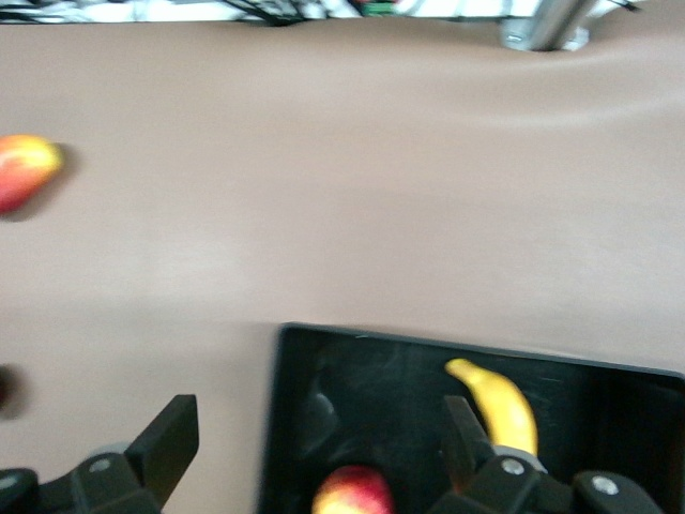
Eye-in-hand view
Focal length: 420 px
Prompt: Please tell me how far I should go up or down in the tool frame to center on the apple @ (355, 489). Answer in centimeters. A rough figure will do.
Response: In the gripper frame, the vertical correction needed to align with the apple @ (355, 489) is 16 cm down.

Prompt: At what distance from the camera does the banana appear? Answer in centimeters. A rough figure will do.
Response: The range from the camera to the banana is 37 cm.

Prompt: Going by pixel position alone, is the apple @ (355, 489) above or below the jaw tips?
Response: The apple @ (355, 489) appears below the jaw tips in the image.

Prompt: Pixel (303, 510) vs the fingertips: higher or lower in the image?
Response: Pixel (303, 510) is lower in the image.

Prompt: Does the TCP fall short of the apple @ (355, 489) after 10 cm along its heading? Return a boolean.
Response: true

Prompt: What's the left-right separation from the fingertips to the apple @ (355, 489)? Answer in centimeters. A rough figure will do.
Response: The sideways correction needed to align the end effector with the apple @ (355, 489) is 2 cm right.

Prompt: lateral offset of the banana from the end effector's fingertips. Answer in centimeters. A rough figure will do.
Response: Lining my fingers up with the banana takes a sideways move of 15 cm right.

